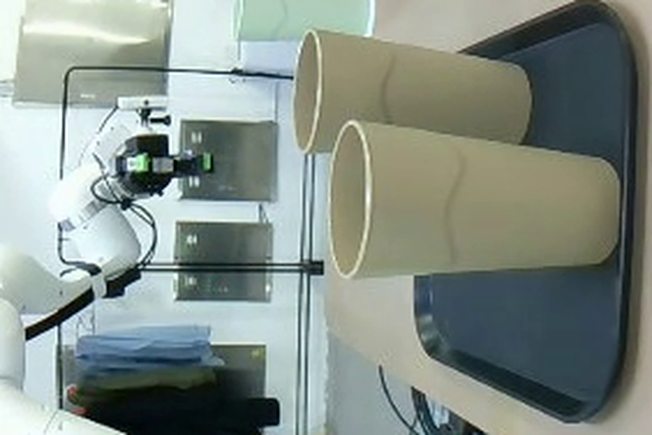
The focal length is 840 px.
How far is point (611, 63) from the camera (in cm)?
48.4
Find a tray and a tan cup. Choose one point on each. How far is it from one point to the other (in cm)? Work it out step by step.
Tray: at (537, 334), depth ≈ 57.8 cm
Tan cup: at (352, 77), depth ≈ 55.2 cm
Offset across the image ≈ 21.5 cm
Depth offset = 57.8 - 55.2 = 2.6 cm
Total distance = sqrt(offset across the image^2 + depth offset^2) = sqrt(21.5^2 + 2.6^2) = 21.7 cm
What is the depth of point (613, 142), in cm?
48.3
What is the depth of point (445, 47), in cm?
74.8
